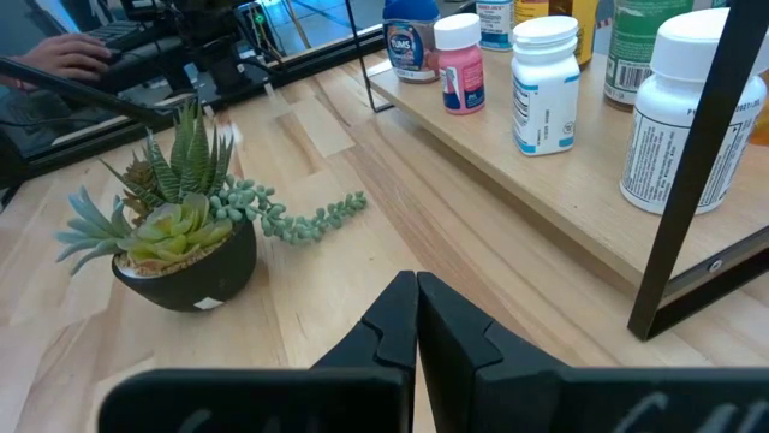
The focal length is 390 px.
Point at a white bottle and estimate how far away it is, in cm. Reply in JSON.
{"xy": [546, 67], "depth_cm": 24.8}
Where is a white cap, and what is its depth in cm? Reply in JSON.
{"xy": [458, 29], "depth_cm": 31.9}
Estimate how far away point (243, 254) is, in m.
0.294
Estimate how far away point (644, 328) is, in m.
0.209
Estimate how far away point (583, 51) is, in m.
0.363
